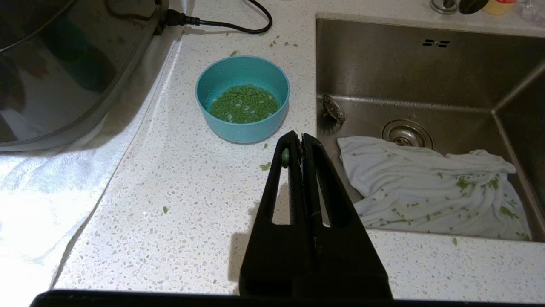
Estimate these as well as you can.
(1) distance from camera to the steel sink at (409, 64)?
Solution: 53.3 centimeters
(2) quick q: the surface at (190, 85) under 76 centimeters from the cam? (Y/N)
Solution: Y
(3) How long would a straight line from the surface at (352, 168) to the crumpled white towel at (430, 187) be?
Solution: 14.3 centimeters
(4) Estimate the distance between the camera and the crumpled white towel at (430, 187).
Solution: 49.7 centimeters
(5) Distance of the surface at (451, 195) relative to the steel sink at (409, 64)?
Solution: 26.1 centimeters
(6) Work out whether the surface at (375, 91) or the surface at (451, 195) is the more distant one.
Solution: the surface at (375, 91)
